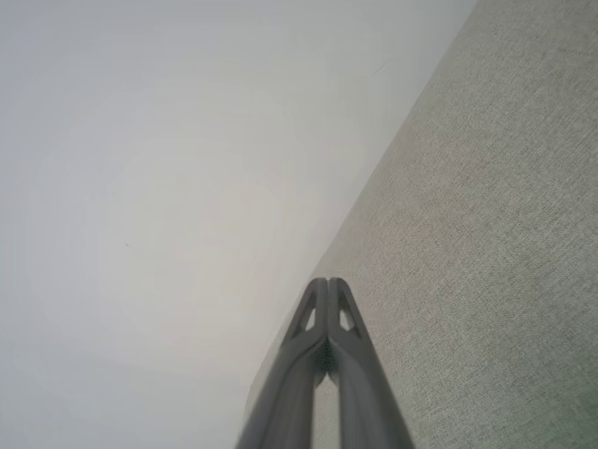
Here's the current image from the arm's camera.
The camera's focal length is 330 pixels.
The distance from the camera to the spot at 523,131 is 0.182 meters.
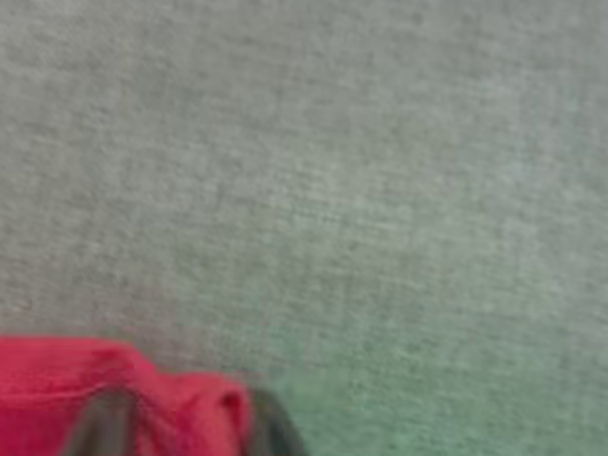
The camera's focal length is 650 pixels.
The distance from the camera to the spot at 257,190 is 0.109 meters.
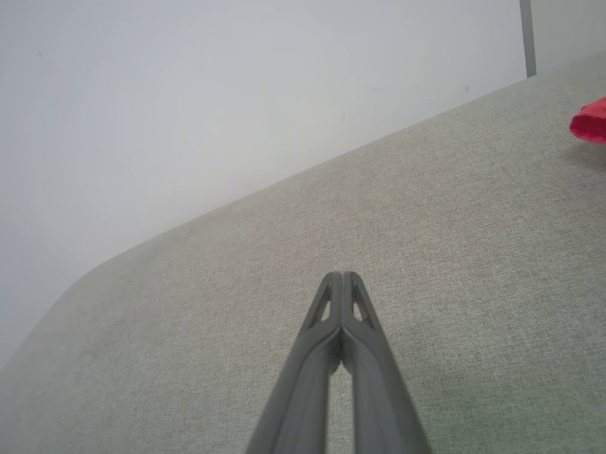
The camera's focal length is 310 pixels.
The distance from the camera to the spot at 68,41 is 0.526 meters.
